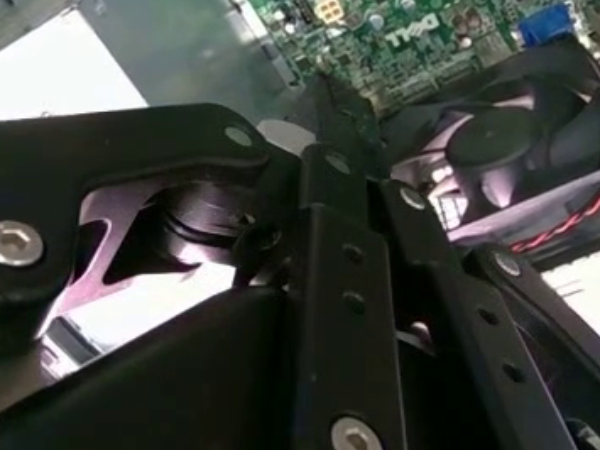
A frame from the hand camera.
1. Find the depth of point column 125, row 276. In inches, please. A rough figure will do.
4 inches
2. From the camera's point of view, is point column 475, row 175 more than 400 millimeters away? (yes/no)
no
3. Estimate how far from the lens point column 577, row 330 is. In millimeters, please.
114 millimeters
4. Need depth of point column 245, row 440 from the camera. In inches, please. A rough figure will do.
3 inches
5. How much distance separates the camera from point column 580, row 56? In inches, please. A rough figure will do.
10 inches
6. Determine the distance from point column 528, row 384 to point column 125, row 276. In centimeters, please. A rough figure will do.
6 centimeters
